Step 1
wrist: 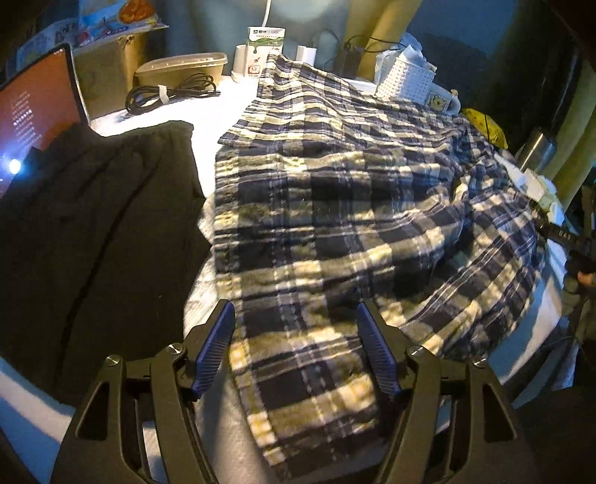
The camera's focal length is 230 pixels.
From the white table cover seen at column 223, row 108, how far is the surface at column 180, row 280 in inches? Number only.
10.0

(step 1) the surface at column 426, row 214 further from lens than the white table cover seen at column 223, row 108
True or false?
False.

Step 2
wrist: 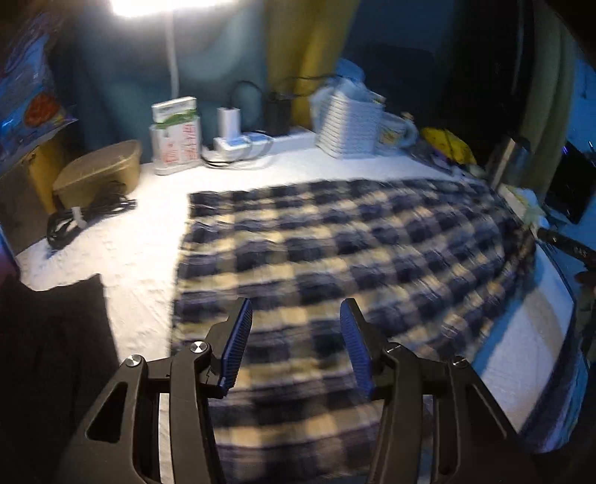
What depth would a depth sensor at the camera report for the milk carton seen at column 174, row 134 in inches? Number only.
11.4

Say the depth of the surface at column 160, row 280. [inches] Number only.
7.5

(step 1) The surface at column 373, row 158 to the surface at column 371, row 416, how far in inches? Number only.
7.0

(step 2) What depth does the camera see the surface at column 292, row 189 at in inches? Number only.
10.8

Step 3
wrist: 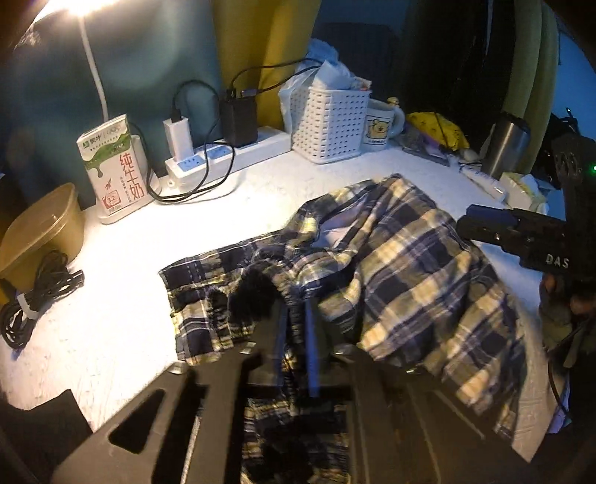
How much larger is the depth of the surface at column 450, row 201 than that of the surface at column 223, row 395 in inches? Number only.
9.1

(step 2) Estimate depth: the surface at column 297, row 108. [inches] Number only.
15.2

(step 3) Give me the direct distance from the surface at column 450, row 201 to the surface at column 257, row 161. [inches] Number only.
11.7

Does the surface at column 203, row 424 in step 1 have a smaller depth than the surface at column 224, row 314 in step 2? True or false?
True.

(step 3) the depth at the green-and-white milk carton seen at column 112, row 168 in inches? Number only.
7.4

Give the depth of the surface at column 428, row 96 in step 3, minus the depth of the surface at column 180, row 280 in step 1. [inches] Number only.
14.2

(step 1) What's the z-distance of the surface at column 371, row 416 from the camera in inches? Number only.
3.3

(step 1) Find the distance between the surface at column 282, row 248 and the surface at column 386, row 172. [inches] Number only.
4.2

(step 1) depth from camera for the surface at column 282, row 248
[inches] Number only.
5.4

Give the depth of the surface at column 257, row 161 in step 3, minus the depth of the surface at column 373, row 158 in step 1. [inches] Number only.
5.8

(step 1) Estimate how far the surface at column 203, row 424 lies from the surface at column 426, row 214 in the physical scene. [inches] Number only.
8.0

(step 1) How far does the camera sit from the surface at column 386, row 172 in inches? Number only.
6.6

